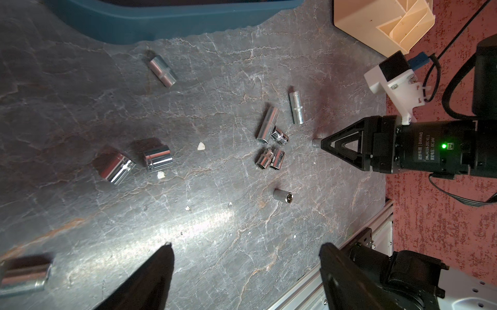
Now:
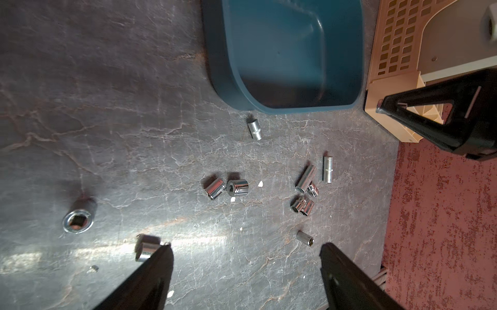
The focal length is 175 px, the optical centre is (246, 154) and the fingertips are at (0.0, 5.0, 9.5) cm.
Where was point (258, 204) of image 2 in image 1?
[205, 173]
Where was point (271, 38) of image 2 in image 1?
out of view
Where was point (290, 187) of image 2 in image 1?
[249, 141]
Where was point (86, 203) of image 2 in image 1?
out of view
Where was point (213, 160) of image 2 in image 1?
[106, 130]
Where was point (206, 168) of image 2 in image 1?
[97, 144]
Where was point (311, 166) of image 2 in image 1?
[271, 108]
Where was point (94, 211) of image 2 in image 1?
out of view
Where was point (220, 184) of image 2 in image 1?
[121, 160]
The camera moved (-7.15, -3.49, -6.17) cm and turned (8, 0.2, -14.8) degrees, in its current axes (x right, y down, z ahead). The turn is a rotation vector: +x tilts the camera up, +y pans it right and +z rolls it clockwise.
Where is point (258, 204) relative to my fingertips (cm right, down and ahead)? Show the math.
Same point in image 1: (205, 173)
Lens distortion: small
With the camera's turn undone = (205, 173) rotated by (-8, -0.2, 14.8) degrees = (197, 186)
Disparity in x = 197 − 258 = -61 px
Pixels from centre = 197 − 246 = -49 px
Depth = (focal length × move right − pixels from centre × move ahead) / disparity = (175 × (-7.15) − (-49) × (-6.17)) / (-61) = (-1251.25 − 302.33) / (-61) = -1553.58 / (-61) = 25.5 cm
Right of the camera ≈ 1.7 cm
Down from the camera ≈ 6.9 cm
Offset = (right, down, depth) − fingertips = (1.7, 6.9, 25.5) − (0.0, 5.0, 9.5) = (1.7, 1.9, 16.0) cm
If I closed now, would that point be between the fingertips? no
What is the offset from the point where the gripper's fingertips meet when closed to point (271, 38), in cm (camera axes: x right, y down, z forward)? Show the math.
Same point in image 1: out of view, so can't triangulate
Depth ≈ 24.1 cm
Right of the camera ≈ 3.5 cm
Down from the camera ≈ -14.9 cm
Offset = (right, down, depth) − fingertips = (3.5, -14.9, 24.1) − (0.0, 5.0, 9.5) = (3.5, -19.9, 14.6) cm
If I closed now, would that point be between the fingertips? no
